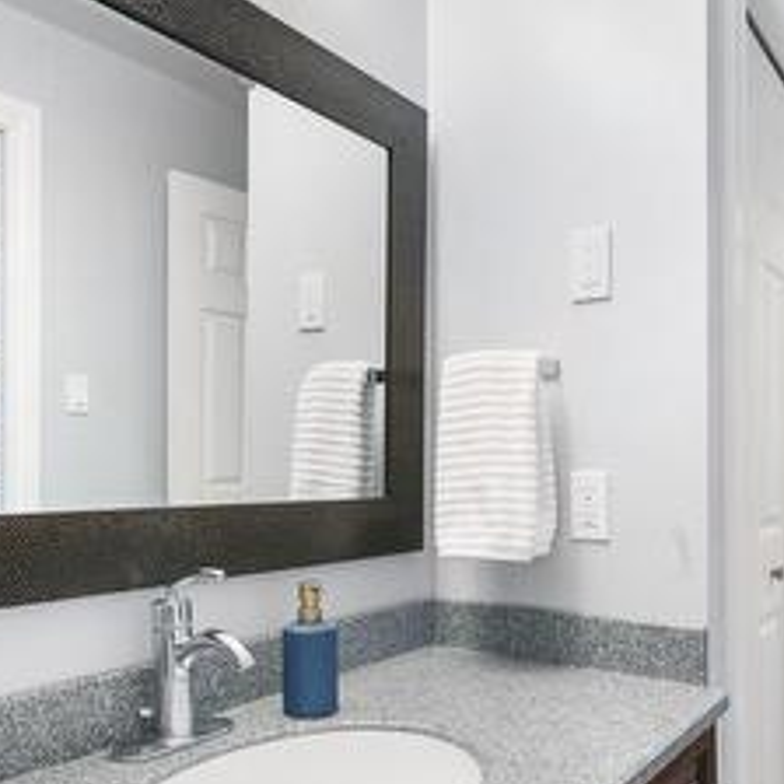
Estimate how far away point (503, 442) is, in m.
1.353
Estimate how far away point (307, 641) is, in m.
1.115
